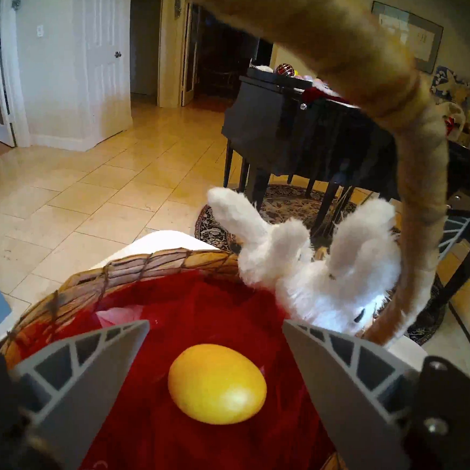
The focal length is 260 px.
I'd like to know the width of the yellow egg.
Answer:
52 mm
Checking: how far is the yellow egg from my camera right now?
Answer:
125 mm
